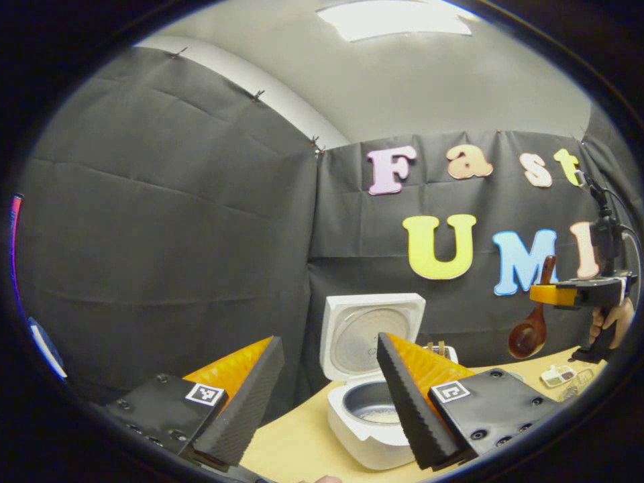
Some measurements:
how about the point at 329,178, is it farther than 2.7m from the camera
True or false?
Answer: false
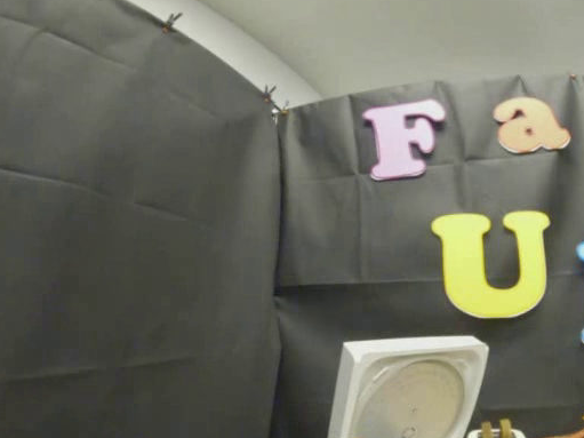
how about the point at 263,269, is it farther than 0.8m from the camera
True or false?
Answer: true
